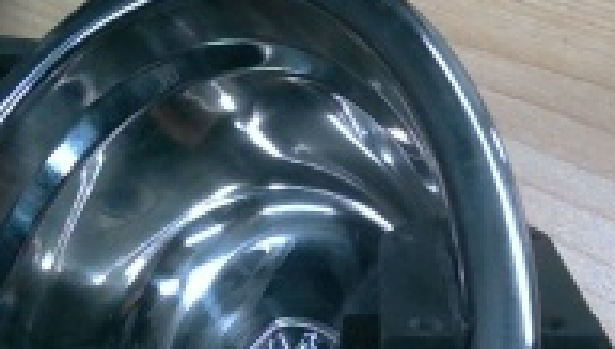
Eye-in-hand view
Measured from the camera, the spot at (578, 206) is 0.151m away.
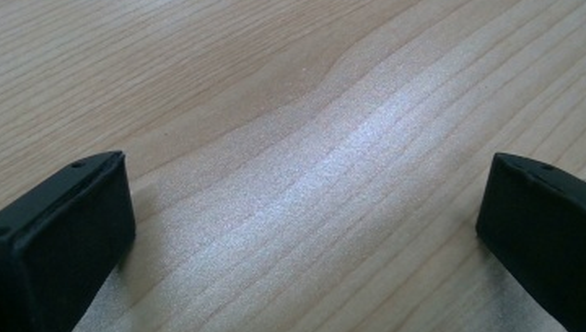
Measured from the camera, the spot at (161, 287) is 0.093m away.
